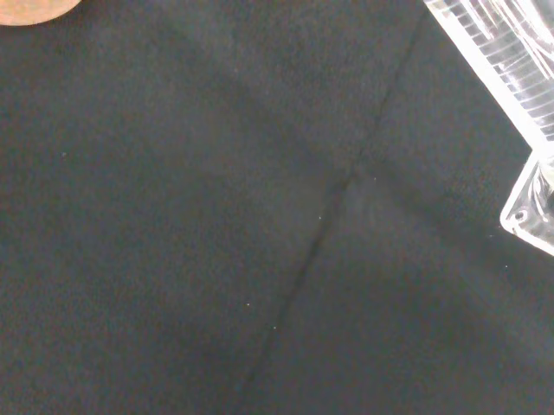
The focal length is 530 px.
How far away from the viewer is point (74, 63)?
8.89 inches

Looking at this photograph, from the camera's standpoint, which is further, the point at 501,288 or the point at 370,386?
the point at 501,288

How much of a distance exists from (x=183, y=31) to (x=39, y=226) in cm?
11.3

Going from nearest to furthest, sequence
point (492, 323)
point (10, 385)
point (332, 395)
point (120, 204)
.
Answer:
point (10, 385)
point (120, 204)
point (332, 395)
point (492, 323)

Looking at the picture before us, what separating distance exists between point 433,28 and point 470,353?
20.1cm

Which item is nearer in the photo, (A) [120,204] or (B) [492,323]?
(A) [120,204]

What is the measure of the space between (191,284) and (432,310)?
0.140 meters

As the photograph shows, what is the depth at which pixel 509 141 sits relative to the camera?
0.353 m

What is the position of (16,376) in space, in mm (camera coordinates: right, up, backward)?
(-95, -61, -194)

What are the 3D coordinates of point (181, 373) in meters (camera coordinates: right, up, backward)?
(-0.041, -0.069, -0.222)

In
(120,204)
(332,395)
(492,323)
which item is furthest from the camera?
(492,323)

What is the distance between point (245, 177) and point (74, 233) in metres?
0.081

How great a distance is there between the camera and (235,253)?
0.244 meters

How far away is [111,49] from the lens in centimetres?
23.5

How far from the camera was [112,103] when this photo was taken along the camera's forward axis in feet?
0.756

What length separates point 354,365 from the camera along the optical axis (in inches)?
10.35

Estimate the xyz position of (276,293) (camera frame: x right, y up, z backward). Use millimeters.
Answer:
(-1, -41, -250)

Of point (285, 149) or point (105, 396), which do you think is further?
point (285, 149)

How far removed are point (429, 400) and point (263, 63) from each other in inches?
7.74

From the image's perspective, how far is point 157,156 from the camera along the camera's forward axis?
0.772 feet

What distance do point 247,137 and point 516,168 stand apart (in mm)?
195

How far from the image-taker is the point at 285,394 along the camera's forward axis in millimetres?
242

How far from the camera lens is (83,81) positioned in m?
0.226
